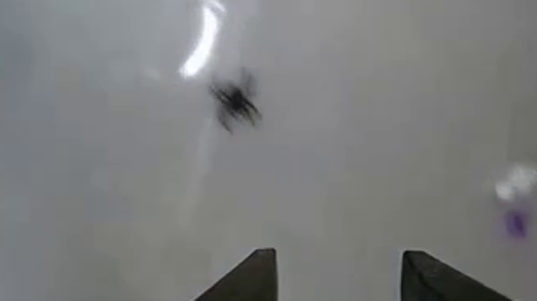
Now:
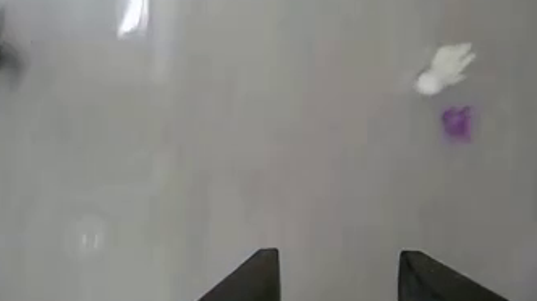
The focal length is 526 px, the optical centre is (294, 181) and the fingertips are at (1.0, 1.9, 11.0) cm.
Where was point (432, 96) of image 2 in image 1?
[502, 200]
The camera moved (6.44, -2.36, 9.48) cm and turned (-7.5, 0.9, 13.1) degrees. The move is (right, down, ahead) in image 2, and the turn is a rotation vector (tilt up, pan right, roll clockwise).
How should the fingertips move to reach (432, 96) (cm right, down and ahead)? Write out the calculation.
In image 1: (502, 200)
Lens distortion: small
Without the rotation = (502, 200) rotated by (7.5, -0.9, -13.1) degrees = (486, 85)
Disparity in x = 486 - 432 = 54 px
Pixels from centre = 486 - 294 = 192 px
Depth = (focal length · move right - pixels from centre · move ahead) / disparity = (526 · 6.44 - 192 · 9.48) / 54 = (3387.44 - 1820.16) / 54 = 1567.28 / 54 = 29.0 cm
Right of the camera = (x - centre x) · depth / focal length = (432 - 294) · 29.0 / 526 = 7.6 cm
Down from the camera = (y - centre y) · depth / focal length = (96 - 181) · 29.0 / 526 = -4.7 cm
From the fingertips = (right, down, depth) - fingertips = (7.6, -4.7, 29.0) - (1.0, 1.9, 11.0) = (6.6, -6.6, 18.0) cm
Would closing now pinch that exact spot? no
